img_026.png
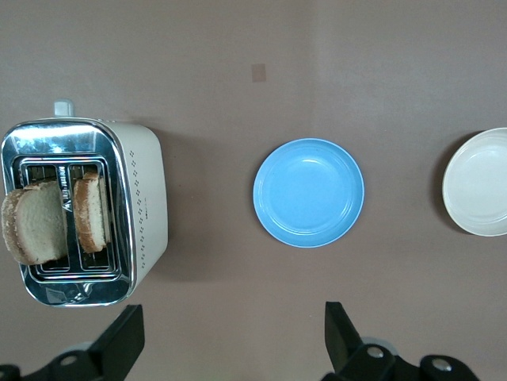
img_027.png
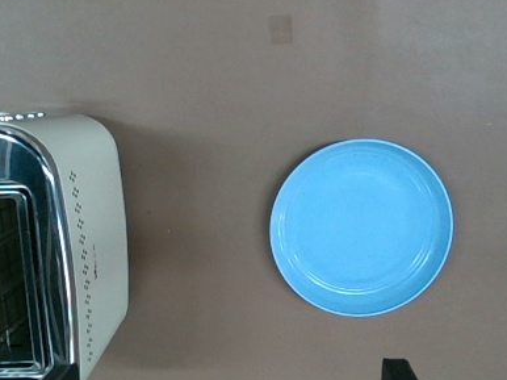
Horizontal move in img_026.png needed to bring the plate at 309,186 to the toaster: left.
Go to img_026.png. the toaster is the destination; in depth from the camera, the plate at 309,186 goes closer
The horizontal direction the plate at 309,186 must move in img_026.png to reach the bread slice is left.
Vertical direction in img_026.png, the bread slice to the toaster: up.
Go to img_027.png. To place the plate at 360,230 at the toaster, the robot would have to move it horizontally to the left in the image.
